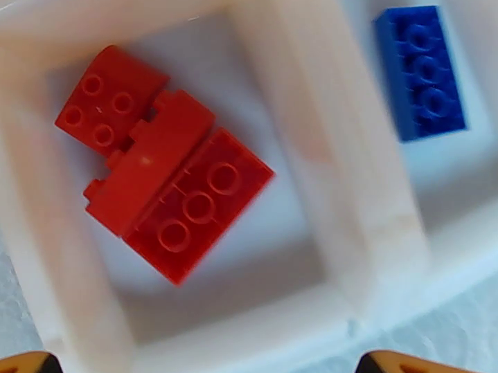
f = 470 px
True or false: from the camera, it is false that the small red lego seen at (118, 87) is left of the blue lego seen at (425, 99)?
false
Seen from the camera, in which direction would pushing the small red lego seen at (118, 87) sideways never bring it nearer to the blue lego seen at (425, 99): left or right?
left
